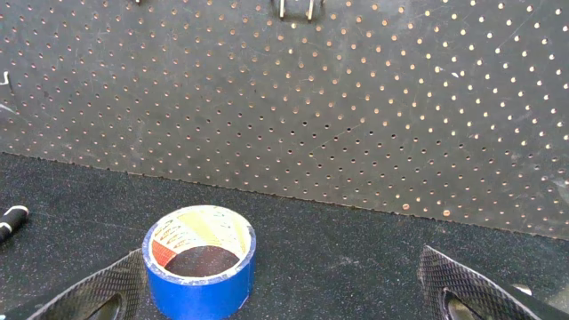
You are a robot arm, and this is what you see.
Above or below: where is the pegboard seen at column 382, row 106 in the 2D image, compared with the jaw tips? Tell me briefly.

In the 2D image, the pegboard seen at column 382, row 106 is above the jaw tips.

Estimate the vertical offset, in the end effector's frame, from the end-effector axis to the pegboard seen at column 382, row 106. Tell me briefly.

Move 2.3 centimeters down.

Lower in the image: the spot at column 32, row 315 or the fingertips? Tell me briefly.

The spot at column 32, row 315 is lower in the image.

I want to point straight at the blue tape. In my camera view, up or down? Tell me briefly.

Go down to aim at the blue tape.

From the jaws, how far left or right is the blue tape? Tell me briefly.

6.9 centimeters left, roughly.

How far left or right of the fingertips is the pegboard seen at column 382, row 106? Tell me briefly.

Probably 10.5 centimeters right.

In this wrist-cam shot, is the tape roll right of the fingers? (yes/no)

no

